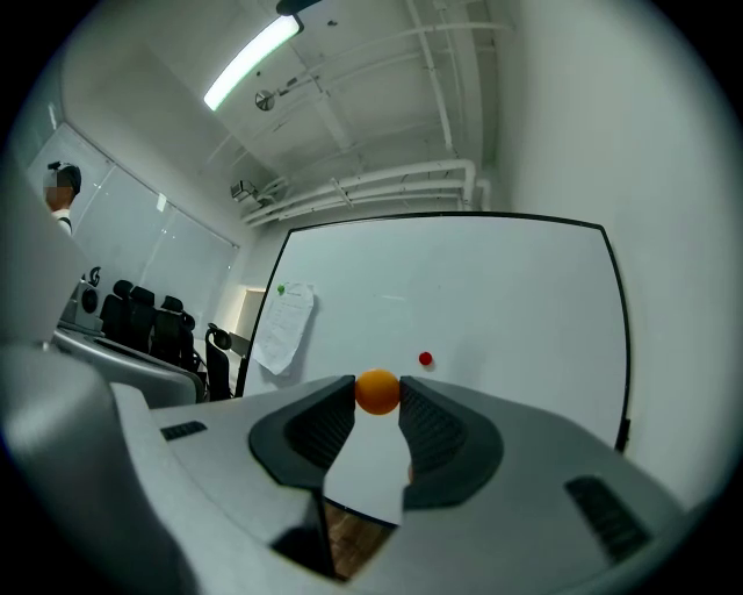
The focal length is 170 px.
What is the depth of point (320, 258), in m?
0.592
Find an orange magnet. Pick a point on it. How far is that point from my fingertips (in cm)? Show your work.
Where the fingertips would meet: at (364, 377), depth ≈ 10.7 cm
Orange magnet: at (379, 392), depth ≈ 9.2 cm
Ahead = object depth − fingertip depth = 9.2 − 10.7 = -1.5 cm
Right of the fingertips ≈ 0.9 cm
Down from the fingertips ≈ 0.2 cm
Straight-line distance = √(ahead² + right² + down²) = √((-1.5)² + 0.9² + 0.2²) = 1.8 cm
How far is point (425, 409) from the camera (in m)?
0.061
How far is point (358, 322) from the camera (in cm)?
46.5
